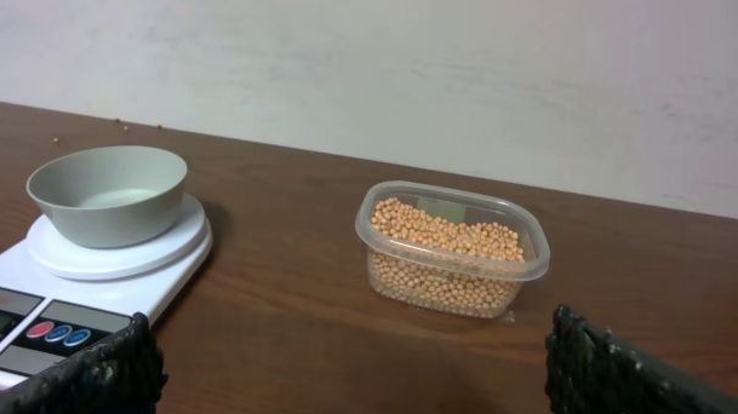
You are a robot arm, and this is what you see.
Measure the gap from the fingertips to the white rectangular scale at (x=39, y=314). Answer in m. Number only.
0.294

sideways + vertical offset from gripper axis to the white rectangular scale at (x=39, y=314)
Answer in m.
left 0.224 and down 0.112

